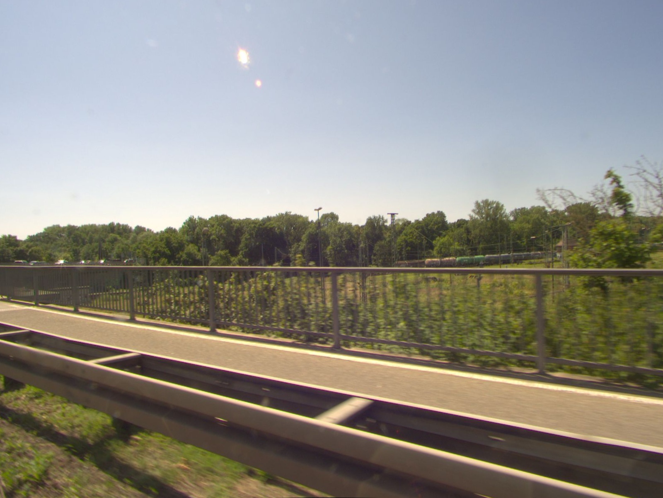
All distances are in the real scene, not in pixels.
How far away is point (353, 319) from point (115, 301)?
509 cm

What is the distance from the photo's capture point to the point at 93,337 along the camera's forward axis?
6448 mm

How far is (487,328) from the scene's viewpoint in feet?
16.0

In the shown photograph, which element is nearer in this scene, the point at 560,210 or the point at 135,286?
the point at 135,286

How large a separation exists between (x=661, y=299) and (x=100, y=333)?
7.56 m

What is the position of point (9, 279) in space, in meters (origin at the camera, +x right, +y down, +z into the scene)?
(-9.58, 0.88, 11.94)

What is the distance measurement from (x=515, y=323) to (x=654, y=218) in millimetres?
6809

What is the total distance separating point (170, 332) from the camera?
6.60 m

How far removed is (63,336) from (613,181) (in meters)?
10.9

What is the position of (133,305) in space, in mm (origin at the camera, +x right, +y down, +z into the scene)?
(-3839, 1058, 7794)

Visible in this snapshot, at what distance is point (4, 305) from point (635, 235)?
1473cm

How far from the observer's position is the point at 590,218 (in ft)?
25.9

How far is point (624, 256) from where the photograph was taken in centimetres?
763

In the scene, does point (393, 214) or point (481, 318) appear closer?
point (481, 318)

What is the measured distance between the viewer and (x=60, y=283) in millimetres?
9640

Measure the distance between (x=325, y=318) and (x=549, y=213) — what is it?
603 cm

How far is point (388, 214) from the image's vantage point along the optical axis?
64.7 metres

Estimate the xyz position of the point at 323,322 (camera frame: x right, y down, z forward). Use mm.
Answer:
(-132, 1058, 6060)

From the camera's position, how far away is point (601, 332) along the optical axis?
4.02 meters

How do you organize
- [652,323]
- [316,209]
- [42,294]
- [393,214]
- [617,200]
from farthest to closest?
[393,214]
[316,209]
[42,294]
[617,200]
[652,323]

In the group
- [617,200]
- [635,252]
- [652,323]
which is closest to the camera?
[652,323]

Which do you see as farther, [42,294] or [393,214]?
[393,214]

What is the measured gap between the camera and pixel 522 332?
16.6 feet
